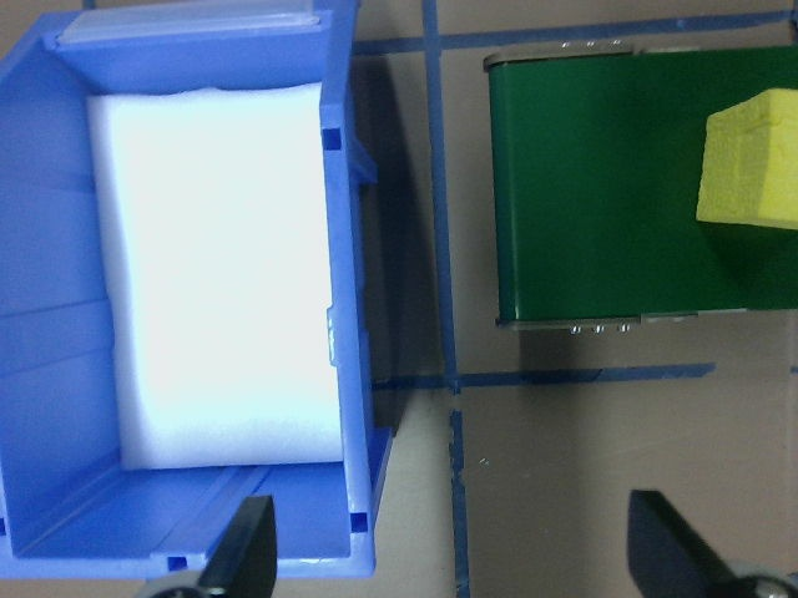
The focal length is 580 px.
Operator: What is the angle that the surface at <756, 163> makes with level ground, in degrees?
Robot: 82
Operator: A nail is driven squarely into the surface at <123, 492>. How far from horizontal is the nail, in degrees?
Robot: 0
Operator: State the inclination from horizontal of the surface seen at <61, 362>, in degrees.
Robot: 87
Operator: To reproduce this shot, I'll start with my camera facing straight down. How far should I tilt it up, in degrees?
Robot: 7
